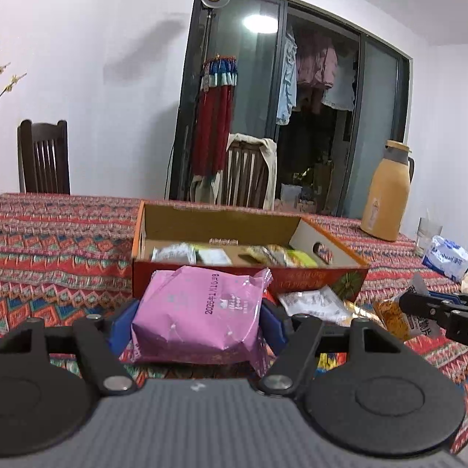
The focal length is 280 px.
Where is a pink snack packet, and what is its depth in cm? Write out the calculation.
Location: (195, 314)
Edge pixels: (135, 316), (258, 322)
Size in pixels = sqrt((258 - 135)^2 + (322 - 316)^2) = 123 px
True size: about 6.1 cm
Distance from the camera = focal length * true size / size in pixels = 280 * 6.1 / 123 = 13.9 cm
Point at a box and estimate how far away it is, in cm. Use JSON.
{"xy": [163, 225], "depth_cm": 50.3}
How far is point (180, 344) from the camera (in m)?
0.12
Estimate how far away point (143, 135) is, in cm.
185.8
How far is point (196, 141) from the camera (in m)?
1.62
